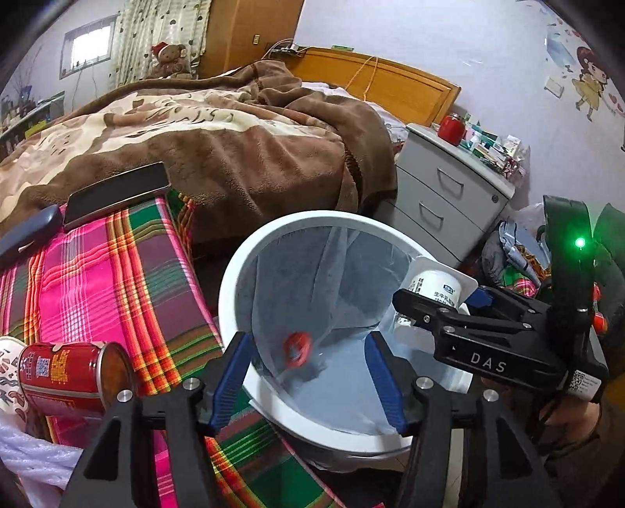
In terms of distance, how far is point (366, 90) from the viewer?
0.980 metres

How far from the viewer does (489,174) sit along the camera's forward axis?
0.517m

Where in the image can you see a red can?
(66, 379)

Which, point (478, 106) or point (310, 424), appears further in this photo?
point (478, 106)

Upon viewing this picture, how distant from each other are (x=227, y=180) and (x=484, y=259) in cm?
60.1

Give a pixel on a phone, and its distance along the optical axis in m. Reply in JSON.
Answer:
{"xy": [117, 192], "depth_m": 0.217}

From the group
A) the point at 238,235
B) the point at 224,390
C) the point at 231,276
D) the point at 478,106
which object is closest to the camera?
the point at 224,390

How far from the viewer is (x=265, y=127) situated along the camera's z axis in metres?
0.538

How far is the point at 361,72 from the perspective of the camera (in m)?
0.951

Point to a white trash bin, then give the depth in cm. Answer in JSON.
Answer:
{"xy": [234, 289], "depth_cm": 17.5}

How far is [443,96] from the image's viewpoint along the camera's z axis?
72.8cm

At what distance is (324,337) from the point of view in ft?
1.144

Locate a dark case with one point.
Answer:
[27,235]

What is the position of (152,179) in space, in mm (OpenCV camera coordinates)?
(-204, -123, 245)

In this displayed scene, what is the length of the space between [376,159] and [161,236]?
0.653 m

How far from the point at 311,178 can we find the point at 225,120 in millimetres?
294

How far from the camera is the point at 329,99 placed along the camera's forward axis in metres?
0.694

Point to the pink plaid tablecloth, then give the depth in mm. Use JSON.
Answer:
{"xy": [117, 281], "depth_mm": 159}

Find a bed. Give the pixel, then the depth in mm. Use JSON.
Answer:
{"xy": [215, 133], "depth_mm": 469}

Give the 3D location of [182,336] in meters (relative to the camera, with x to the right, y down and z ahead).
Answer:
(-0.091, 0.044, 0.150)

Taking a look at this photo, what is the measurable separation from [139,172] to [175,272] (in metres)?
0.193

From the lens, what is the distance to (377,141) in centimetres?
63.4

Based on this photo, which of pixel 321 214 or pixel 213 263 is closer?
pixel 321 214
